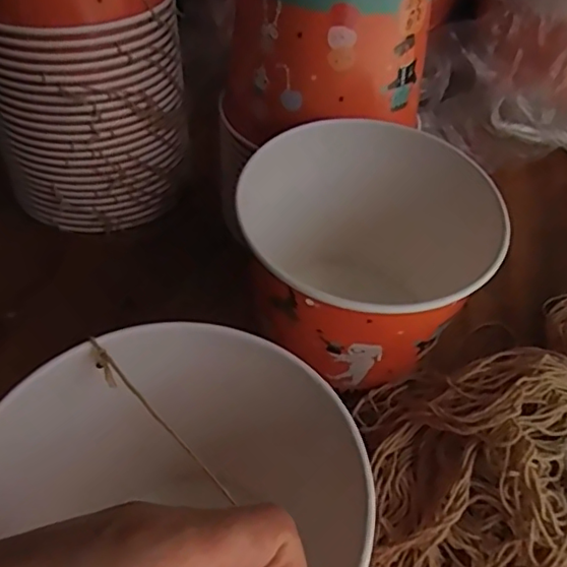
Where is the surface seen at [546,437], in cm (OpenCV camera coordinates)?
(14.4, 8.4, 32.6)

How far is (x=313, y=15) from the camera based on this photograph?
366 mm

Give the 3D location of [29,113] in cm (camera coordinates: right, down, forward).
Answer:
(-19.2, -12.9, 45.1)

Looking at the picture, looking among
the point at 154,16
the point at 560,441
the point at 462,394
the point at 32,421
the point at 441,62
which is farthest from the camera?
the point at 441,62

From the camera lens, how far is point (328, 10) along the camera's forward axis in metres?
0.363

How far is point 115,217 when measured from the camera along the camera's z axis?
521 millimetres

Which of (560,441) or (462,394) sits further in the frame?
(462,394)

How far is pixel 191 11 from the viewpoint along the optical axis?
24.61 inches

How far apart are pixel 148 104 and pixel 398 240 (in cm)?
21.9

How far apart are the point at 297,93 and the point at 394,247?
0.141m

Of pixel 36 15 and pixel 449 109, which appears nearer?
pixel 36 15

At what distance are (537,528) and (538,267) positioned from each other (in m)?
0.289

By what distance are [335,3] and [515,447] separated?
0.896ft

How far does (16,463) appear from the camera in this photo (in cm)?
25.9

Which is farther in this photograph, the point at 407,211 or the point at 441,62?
the point at 441,62

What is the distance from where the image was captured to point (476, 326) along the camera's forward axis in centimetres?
47.2

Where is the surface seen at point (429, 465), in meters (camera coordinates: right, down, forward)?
(0.082, 0.102, 0.333)

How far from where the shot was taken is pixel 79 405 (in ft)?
0.920

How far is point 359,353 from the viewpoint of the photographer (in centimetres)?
35.2

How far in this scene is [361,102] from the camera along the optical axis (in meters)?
0.405

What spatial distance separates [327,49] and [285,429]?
23.6 centimetres

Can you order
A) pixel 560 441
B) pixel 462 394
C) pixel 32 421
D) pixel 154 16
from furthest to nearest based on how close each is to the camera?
pixel 154 16 → pixel 462 394 → pixel 560 441 → pixel 32 421

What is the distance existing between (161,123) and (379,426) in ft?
0.960
